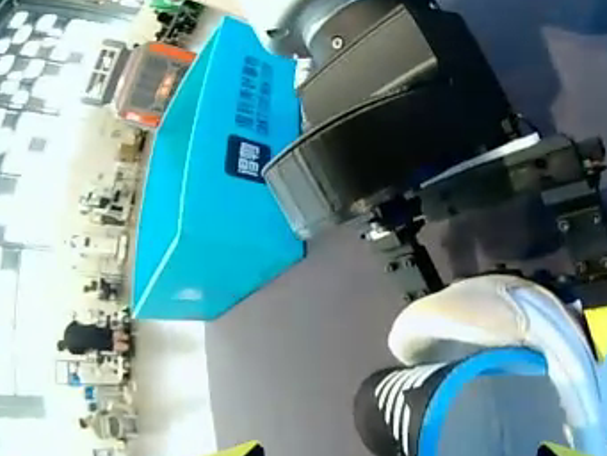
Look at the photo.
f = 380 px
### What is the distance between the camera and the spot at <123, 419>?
That's 560.0 cm.

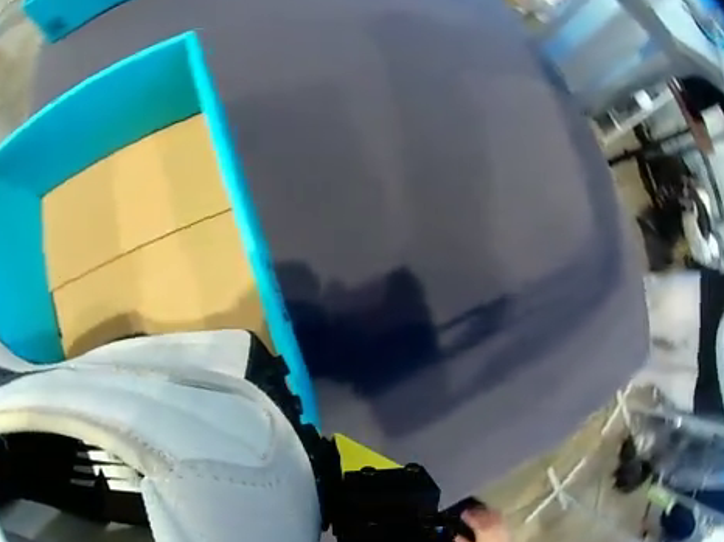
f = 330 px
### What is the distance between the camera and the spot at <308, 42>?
That's 39.3 cm.

